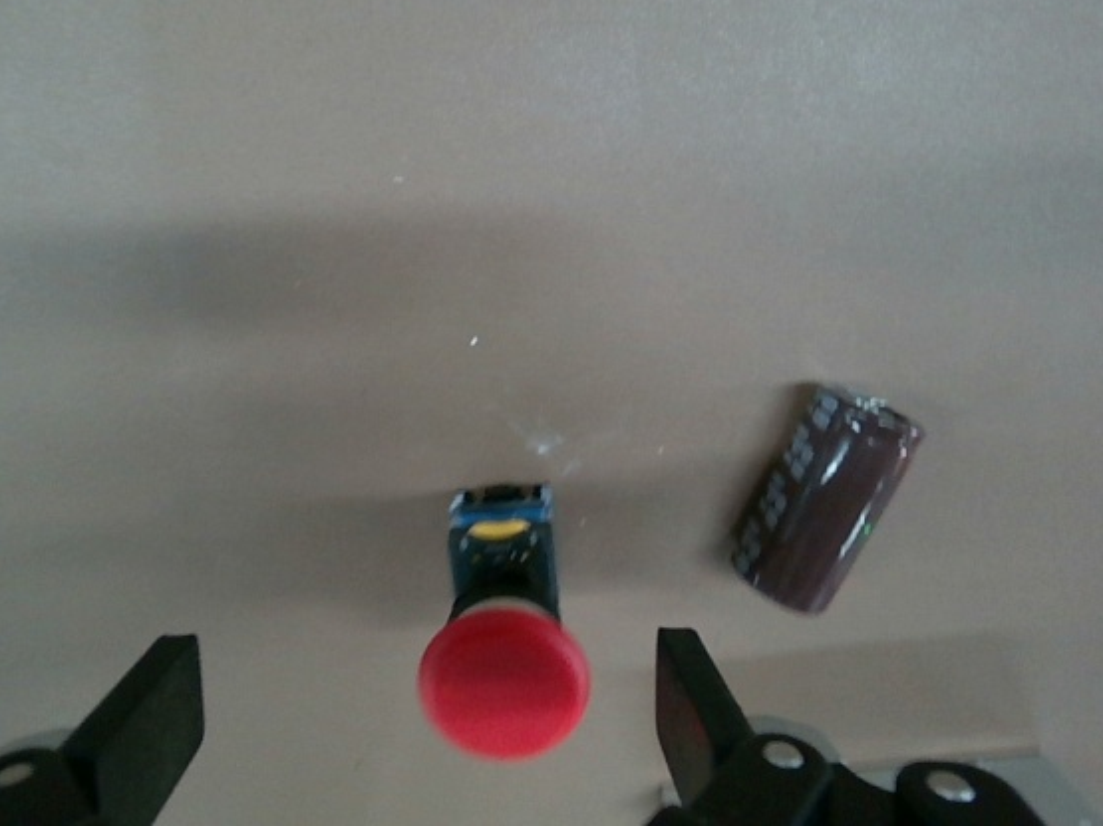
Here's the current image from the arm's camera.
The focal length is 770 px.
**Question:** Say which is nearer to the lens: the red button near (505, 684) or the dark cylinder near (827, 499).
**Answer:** red button

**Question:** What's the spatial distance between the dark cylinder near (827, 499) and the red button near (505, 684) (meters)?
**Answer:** 0.10

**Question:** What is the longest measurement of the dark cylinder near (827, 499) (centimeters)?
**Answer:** 6

